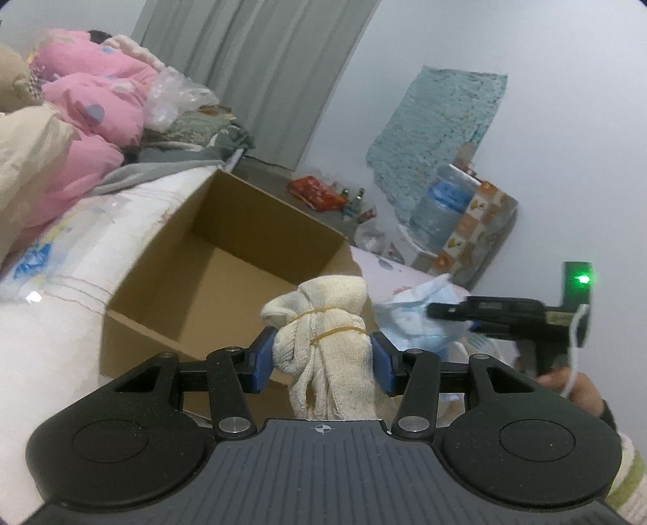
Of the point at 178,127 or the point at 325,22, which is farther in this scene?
the point at 325,22

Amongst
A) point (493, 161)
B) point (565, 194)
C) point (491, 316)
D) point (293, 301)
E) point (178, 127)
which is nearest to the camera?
point (293, 301)

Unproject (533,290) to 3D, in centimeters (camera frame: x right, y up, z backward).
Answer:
(79.4, -9.5, -95.8)

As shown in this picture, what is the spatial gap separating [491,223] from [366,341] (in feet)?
3.873

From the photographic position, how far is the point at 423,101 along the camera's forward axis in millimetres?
2020

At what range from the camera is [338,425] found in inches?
2.45

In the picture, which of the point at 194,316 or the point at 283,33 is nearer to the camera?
the point at 194,316

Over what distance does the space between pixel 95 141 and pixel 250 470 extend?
1.852 feet

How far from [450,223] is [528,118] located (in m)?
0.687

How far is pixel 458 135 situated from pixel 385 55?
1.281m

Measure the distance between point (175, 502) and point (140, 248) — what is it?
0.328 m

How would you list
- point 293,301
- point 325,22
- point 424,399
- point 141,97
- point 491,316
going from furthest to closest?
point 325,22
point 141,97
point 491,316
point 293,301
point 424,399

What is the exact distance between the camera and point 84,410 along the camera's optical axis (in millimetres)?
51

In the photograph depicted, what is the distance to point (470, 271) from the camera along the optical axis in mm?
1210

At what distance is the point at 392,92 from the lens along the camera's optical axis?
2389 millimetres

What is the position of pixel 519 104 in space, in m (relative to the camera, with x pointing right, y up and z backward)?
(0.988, 0.822, -1.143)

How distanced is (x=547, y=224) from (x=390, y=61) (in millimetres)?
2129

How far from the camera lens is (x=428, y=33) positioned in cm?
204.7

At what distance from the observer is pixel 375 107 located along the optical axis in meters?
2.478

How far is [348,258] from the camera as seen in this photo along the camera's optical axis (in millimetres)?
406

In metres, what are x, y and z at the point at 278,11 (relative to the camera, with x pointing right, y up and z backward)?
(-0.429, 2.381, -2.059)

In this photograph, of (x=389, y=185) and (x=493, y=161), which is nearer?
(x=493, y=161)

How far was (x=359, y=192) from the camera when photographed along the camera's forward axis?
2544 millimetres
